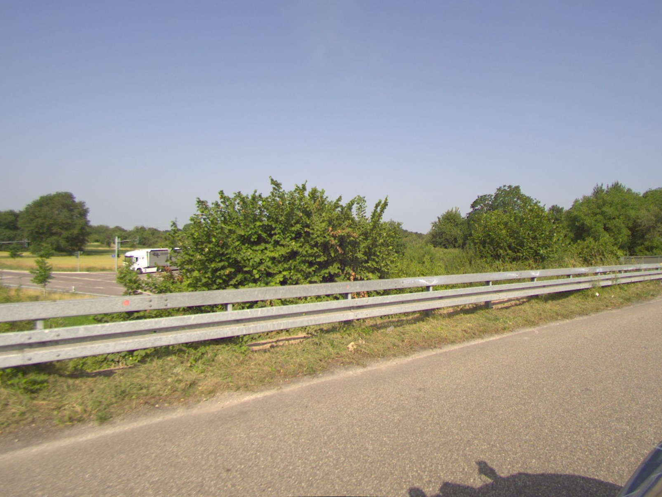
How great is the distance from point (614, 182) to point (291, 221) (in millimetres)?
65427

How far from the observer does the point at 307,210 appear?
32.5 ft

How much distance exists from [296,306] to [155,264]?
3995mm

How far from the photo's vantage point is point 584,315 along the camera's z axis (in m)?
8.94

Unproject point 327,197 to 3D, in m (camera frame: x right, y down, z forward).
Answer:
(-0.11, -1.44, 12.11)

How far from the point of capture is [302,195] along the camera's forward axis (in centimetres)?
996

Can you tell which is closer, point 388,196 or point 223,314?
point 223,314

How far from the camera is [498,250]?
15.6m

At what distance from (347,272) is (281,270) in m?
1.56

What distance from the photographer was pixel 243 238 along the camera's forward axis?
32.1ft

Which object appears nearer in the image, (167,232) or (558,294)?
(167,232)

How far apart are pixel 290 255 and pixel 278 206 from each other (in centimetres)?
125

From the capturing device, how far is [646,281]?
558 inches

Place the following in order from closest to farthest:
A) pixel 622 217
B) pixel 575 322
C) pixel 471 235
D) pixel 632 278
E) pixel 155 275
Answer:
pixel 575 322
pixel 155 275
pixel 632 278
pixel 471 235
pixel 622 217

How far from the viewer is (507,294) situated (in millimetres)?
8805

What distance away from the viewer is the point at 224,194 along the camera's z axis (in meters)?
9.64

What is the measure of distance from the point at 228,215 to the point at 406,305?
4.98m

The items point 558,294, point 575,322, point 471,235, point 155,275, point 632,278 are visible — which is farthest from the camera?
point 471,235

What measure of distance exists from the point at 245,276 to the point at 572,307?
783 cm

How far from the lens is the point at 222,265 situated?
30.8ft

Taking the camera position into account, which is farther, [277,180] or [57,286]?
[57,286]

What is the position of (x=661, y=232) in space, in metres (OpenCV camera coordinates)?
(36.07, -1.73, 44.30)

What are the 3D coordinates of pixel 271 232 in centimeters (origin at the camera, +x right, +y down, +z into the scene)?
(-152, -38, 1041)
